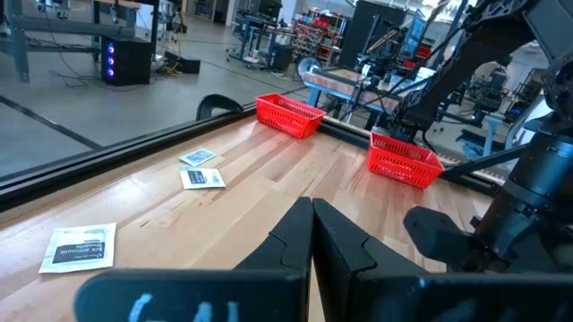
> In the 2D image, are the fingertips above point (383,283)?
yes
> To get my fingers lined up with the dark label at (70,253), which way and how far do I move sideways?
0.202 meters to the left
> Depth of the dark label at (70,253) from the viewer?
0.251 meters
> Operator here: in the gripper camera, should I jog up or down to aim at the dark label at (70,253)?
down
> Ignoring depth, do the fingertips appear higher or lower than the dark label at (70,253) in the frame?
higher
